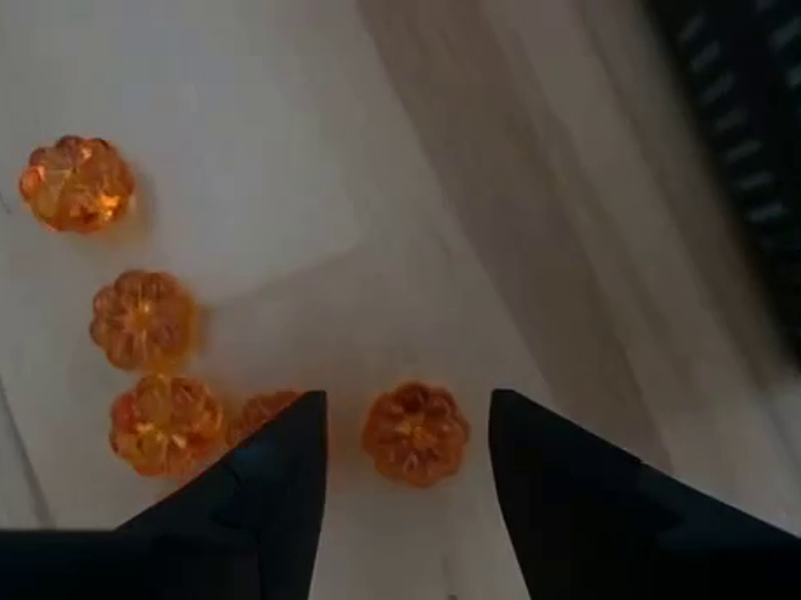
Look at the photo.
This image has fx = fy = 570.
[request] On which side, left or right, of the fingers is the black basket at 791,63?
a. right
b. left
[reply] a. right
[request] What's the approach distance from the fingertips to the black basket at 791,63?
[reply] 19 millimeters
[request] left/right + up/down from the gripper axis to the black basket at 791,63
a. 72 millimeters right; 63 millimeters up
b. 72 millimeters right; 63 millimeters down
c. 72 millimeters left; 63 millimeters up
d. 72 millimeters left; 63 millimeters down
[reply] a. 72 millimeters right; 63 millimeters up
